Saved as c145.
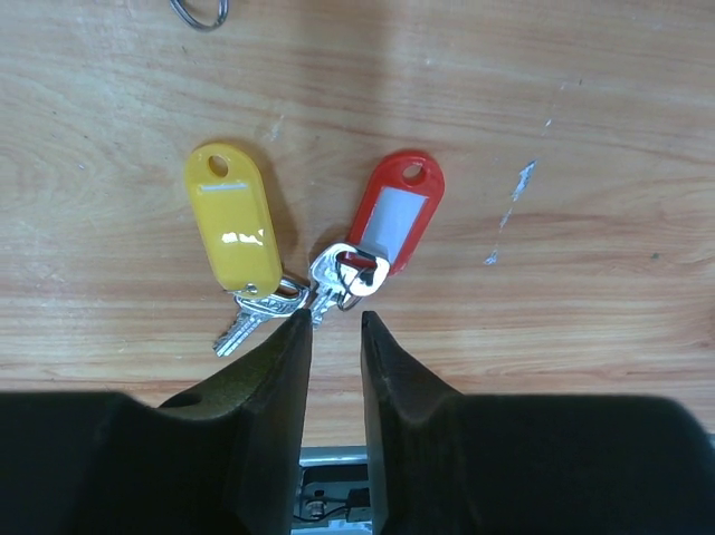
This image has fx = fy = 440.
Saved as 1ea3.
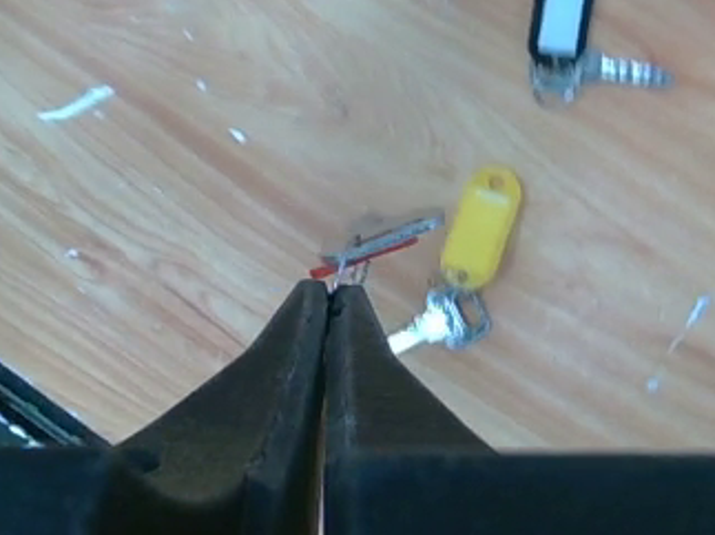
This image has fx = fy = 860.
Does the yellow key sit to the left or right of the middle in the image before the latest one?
Left.
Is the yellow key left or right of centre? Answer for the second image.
Right.
